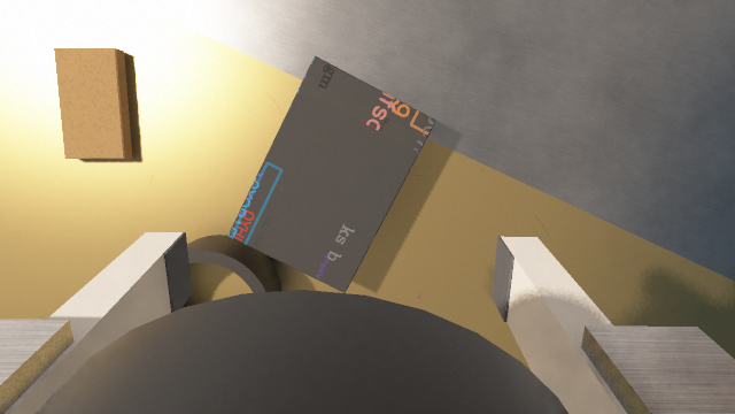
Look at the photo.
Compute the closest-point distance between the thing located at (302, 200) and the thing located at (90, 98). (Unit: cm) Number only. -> 9.1
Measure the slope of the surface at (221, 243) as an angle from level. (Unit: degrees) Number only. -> 90
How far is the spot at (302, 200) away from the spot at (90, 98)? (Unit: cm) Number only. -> 16.5
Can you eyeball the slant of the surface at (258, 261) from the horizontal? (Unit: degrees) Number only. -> 90
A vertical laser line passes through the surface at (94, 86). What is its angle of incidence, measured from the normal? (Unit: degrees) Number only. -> 0
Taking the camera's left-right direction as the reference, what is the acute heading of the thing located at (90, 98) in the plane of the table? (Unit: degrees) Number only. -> 90
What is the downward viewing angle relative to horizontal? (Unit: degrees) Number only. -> 81
